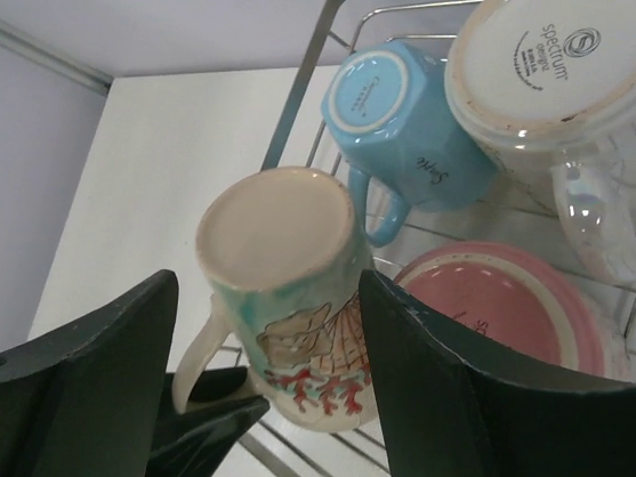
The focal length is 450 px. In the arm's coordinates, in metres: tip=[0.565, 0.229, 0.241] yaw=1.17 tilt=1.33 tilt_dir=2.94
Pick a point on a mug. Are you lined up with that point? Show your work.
Mug: at (284, 253)
Going straight down, the gripper lands at: (327, 297)
Gap right in the image ≈ -0.010 m
Gap up in the image ≈ 0.016 m
Image right, in the arm's axes = (cos(yaw), sin(yaw)) = (cos(1.17), sin(1.17)) = (0.390, 0.921)
Image up, in the arm's axes = (-sin(yaw), cos(yaw)) = (-0.921, 0.390)
Move = gap right × image right + gap up × image up = -0.010 × (0.390, 0.921) + 0.016 × (-0.921, 0.390) = (-0.019, -0.003) m
Target = tip + move = (0.565, 0.229) + (-0.019, -0.003) = (0.546, 0.226) m
Length of the move = √((-0.019)² + (-0.003)²) = 0.019 m
Lined up (within 0.02 m)? 0.019 < 0.02, so yes
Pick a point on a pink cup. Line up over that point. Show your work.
Pink cup: at (496, 288)
Going straight down, the gripper lands at: (327, 297)
Gap right in the image ≈ 0.057 m
Gap up in the image ≈ 0.000 m
Image right, in the arm's axes = (cos(yaw), sin(yaw)) = (cos(1.17), sin(1.17)) = (0.390, 0.921)
Image up, in the arm's axes = (-sin(yaw), cos(yaw)) = (-0.921, 0.390)
Move = gap right × image right + gap up × image up = 0.057 × (0.390, 0.921) + 0.000 × (-0.921, 0.390) = (0.022, 0.052) m
Target = tip + move = (0.565, 0.229) + (0.022, 0.052) = (0.587, 0.281) m
Length of the move = √(0.022² + 0.052²) = 0.056 m
Already lined up (within 0.02 m)? 0.056 ≥ 0.02, so no
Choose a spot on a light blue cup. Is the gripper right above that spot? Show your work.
Light blue cup: at (399, 136)
Going straight down, the gripper lands at: (327, 297)
Gap right in the image ≈ 0.024 m
Gap up in the image ≈ 0.083 m
Image right, in the arm's axes = (cos(yaw), sin(yaw)) = (cos(1.17), sin(1.17)) = (0.390, 0.921)
Image up, in the arm's axes = (-sin(yaw), cos(yaw)) = (-0.921, 0.390)
Move = gap right × image right + gap up × image up = 0.024 × (0.390, 0.921) + 0.083 × (-0.921, 0.390) = (-0.067, 0.054) m
Target = tip + move = (0.565, 0.229) + (-0.067, 0.054) = (0.498, 0.283) m
Length of the move = √((-0.067)² + 0.054²) = 0.086 m
Lined up (within 0.02 m)? 0.086 ≥ 0.02, so no
